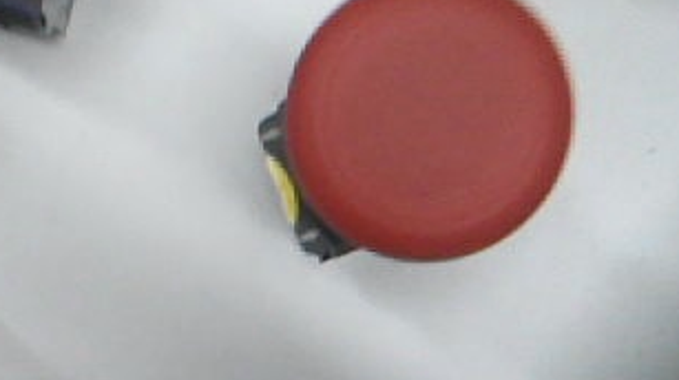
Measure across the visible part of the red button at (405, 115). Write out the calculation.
Actual span ~ 3.8 cm
Edges: (288, 115), (571, 115)
Span in the image = 571 - 288 = 283 px
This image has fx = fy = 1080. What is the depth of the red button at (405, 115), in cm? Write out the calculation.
Distance = focal length * actual span / span in the image = 1080 * 3.8 / 283 = 14.5 cm
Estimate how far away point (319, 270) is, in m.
0.22
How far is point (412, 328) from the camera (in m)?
0.22
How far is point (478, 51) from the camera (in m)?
0.14
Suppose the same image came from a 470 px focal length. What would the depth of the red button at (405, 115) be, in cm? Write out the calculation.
Distance = focal length * actual span / span in the image = 470 * 3.8 / 283 = 6.3 cm
